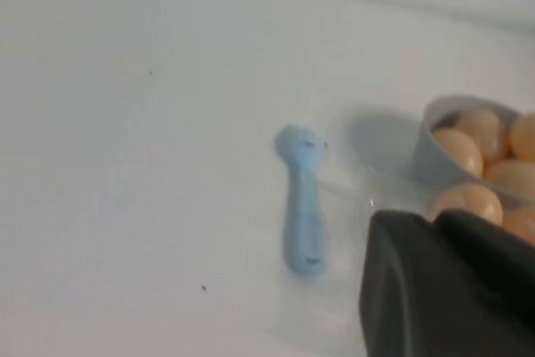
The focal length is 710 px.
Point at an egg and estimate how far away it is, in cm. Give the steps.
Position in the image: (458, 143)
Edge pixels: (441, 128), (483, 170)
Size in pixels = sqrt((483 - 441)^2 + (170 - 128)^2) = 59 px
Real size ≈ 4.4 cm
Depth = focal length * real size / size in pixels = 710 * 4.4 / 59 = 52.9 cm
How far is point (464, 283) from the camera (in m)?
0.087
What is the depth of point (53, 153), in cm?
50.6
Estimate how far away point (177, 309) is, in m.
0.424
